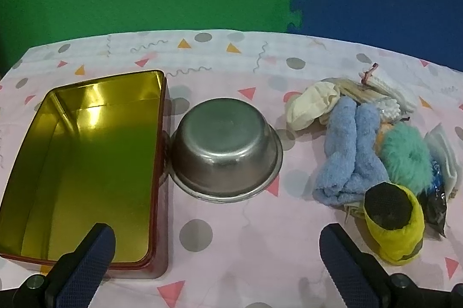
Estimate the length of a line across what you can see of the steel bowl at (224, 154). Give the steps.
Physical size ≈ 11.1 cm
Edges: (226, 98), (226, 202)
Apparent size = 202 - 98 = 104 px
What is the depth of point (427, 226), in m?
0.220
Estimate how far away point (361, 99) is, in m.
0.277
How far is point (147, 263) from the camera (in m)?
0.178
